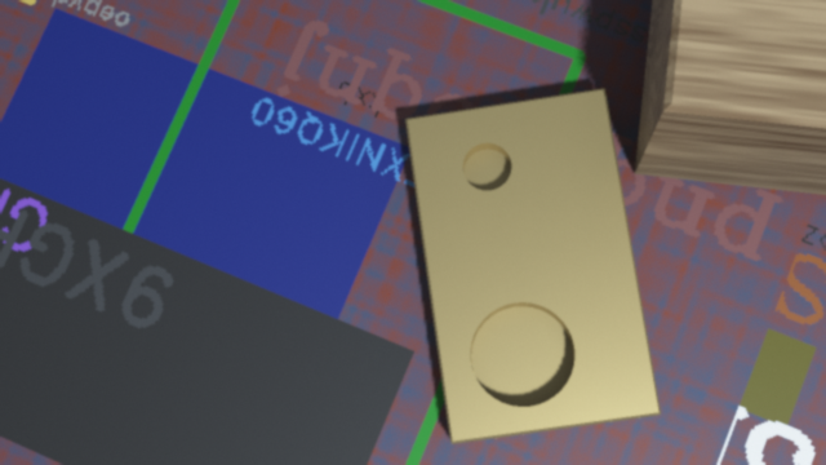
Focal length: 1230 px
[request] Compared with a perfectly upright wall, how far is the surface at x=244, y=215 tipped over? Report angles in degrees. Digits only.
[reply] 90
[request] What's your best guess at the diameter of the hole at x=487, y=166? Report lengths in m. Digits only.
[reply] 0.012
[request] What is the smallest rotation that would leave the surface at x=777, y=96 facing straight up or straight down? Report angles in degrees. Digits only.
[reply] 0
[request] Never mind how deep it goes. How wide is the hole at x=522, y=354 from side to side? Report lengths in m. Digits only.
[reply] 0.025
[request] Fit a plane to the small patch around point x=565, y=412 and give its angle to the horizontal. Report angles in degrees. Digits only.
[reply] 0
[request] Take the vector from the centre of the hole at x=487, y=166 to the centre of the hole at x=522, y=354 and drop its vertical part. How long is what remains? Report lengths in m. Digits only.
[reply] 0.046
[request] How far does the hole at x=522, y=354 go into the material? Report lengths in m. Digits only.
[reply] 0.008
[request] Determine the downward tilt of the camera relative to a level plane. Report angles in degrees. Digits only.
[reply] 79
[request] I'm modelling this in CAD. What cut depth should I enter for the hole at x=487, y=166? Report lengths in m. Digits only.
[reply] 0.006
